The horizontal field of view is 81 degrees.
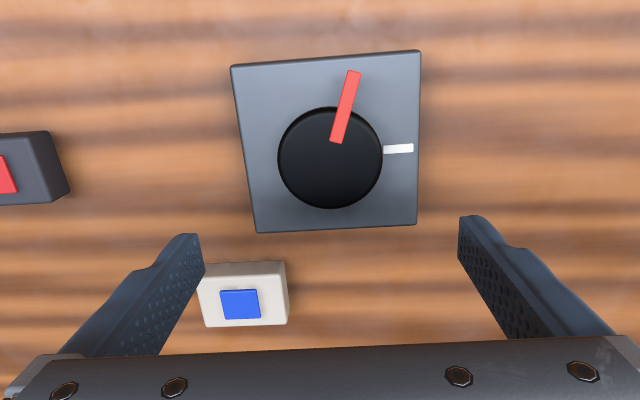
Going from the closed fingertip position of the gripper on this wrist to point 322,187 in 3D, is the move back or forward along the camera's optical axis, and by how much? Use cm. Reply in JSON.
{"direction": "forward", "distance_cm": 7.5}

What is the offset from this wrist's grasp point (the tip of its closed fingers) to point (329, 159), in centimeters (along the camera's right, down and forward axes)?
(0.3, -4.4, 6.7)

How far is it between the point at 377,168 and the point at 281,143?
0.199 feet

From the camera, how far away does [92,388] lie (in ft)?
0.227

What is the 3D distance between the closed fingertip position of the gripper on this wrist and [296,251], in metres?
0.151

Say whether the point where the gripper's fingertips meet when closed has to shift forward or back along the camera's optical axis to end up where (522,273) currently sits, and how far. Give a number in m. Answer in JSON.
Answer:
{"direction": "back", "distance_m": 0.050}

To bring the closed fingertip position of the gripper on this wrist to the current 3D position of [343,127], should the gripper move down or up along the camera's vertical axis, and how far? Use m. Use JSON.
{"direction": "up", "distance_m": 0.062}

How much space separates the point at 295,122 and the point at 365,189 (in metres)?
0.060

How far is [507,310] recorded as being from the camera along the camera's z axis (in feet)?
0.377

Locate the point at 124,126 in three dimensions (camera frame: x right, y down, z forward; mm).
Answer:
(-143, -54, 274)

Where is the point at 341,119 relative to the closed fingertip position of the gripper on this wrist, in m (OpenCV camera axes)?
(0.009, -0.066, 0.057)

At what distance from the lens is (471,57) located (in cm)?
24.8

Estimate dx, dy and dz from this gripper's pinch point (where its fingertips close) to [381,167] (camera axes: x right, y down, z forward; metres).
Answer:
(0.035, -0.040, 0.070)

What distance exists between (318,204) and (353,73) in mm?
83

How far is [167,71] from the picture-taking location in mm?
258

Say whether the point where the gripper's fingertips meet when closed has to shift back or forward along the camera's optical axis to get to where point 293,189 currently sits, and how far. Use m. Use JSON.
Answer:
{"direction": "forward", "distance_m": 0.076}

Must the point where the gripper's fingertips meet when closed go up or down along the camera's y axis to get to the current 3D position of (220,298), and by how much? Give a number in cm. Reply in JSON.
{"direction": "down", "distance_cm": 5.9}

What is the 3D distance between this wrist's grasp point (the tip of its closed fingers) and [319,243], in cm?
14.5

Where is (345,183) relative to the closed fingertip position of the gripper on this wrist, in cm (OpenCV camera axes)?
(1.3, -3.0, 7.3)

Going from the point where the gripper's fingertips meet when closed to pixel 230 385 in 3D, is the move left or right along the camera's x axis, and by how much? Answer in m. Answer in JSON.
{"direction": "left", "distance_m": 0.019}
